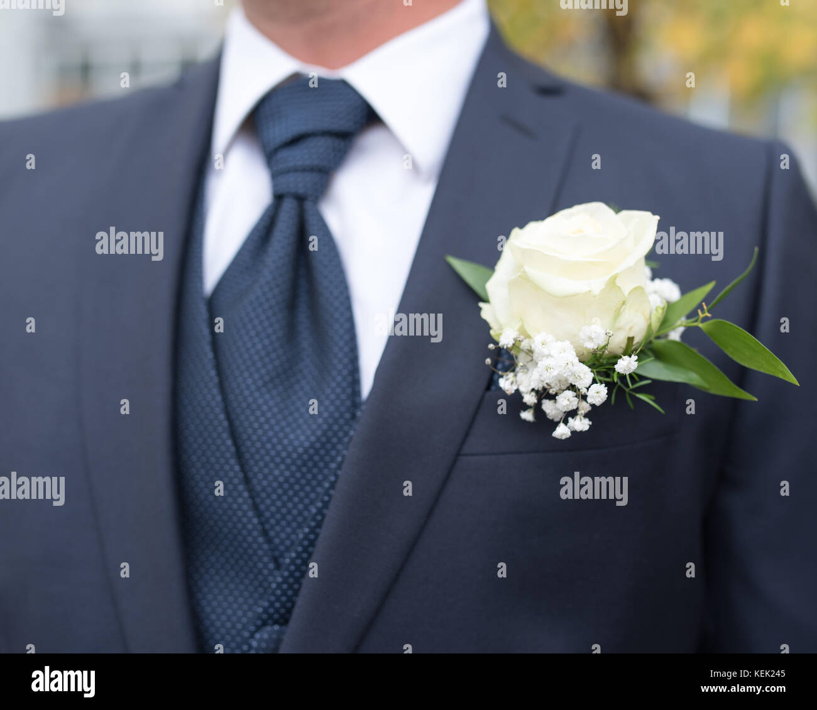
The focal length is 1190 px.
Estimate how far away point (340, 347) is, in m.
0.58
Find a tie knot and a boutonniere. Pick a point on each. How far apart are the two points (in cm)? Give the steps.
Tie knot: at (308, 132), depth: about 61.5 cm
Boutonniere: at (601, 317), depth: about 51.4 cm
Gap across the image: about 16.7 cm
Depth gap = 61.5 - 51.4 = 10.1 cm
Straight-line distance = sqrt(gap across the image^2 + depth gap^2) = sqrt(16.7^2 + 10.1^2) = 19.5 cm
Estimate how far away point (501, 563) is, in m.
0.56
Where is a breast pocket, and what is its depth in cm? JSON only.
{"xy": [601, 434], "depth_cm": 56.3}
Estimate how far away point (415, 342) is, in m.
0.57
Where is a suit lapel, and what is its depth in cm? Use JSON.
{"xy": [424, 371], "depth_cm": 56.6}
